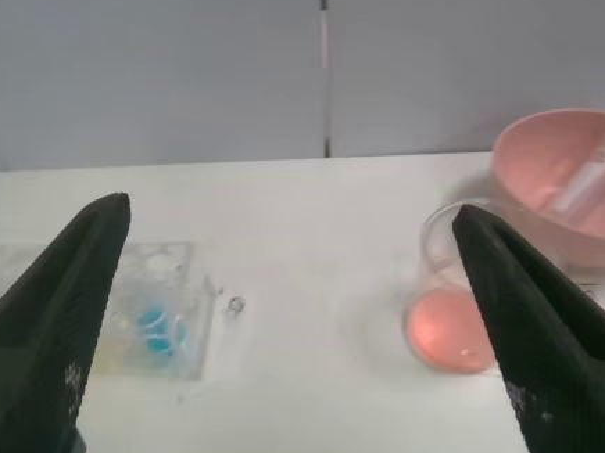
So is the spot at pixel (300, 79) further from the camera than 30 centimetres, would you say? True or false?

true

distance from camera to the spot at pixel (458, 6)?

38.4 centimetres

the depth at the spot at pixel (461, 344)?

35.2 centimetres

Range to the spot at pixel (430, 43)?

40.9 centimetres

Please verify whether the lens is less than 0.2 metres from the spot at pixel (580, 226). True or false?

false

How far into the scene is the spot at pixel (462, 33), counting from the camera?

40.1 centimetres

